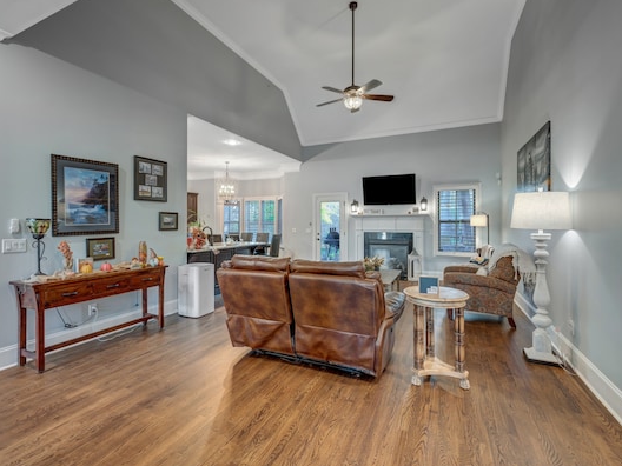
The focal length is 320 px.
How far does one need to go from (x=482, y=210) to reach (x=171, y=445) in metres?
7.03

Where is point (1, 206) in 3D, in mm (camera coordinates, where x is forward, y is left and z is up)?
(2786, 2805, 243)

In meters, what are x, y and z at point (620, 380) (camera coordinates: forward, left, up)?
(2.23, -2.05, -0.98)

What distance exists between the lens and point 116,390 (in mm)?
2490

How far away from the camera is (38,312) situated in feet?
8.89

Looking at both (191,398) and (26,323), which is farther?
(26,323)

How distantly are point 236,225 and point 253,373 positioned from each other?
803cm

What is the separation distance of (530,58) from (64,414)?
20.4 feet

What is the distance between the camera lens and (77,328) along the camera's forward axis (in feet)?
11.2

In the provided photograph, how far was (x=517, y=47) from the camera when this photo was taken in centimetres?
496

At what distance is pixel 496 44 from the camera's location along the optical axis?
17.5 feet

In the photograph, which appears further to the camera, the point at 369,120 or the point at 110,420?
the point at 369,120

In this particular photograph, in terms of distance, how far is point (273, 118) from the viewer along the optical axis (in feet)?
22.4

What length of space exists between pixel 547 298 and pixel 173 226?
4522mm

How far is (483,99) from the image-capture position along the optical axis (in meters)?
6.49

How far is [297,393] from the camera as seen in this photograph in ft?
8.18

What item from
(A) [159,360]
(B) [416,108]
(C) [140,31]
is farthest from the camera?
(B) [416,108]

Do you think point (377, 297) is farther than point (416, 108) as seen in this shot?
No

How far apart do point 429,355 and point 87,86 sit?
14.7 feet

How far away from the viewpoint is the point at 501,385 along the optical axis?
8.75ft

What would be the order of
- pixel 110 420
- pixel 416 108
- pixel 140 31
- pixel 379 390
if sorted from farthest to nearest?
pixel 416 108, pixel 140 31, pixel 379 390, pixel 110 420

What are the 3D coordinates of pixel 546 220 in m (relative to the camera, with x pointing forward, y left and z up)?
(2.85, -2.03, 0.11)

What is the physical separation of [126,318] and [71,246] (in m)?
1.14
